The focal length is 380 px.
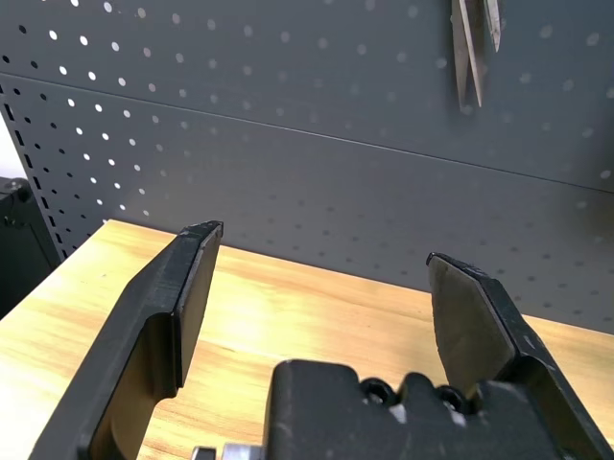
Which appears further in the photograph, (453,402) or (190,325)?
(190,325)

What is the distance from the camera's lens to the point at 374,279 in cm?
33.1

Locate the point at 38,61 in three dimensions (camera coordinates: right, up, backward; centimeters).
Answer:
(-19.1, 12.3, -27.2)

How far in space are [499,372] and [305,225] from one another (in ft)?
0.777

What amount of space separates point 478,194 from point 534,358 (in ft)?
0.672

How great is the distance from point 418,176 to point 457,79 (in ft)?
0.225

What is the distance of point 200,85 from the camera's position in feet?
0.844

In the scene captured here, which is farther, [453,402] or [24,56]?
[24,56]

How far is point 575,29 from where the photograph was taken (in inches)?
7.59

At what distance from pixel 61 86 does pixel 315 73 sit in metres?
0.193

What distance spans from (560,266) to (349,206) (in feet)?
0.548

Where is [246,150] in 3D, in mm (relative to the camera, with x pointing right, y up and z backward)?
(-44, 60, -281)

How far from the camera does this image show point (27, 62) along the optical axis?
275 millimetres

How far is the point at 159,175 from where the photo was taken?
0.314 metres

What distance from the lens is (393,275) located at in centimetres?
32.4

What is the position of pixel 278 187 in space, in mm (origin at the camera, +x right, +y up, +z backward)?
(-20, 35, -295)

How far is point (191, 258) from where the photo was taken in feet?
0.312

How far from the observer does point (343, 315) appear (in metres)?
0.287

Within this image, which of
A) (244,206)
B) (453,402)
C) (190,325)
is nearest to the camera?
(453,402)

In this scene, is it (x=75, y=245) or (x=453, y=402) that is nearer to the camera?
(x=453, y=402)

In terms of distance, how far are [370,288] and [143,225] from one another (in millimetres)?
218

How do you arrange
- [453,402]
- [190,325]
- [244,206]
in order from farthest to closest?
[244,206] > [190,325] > [453,402]

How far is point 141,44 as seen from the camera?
0.248 m
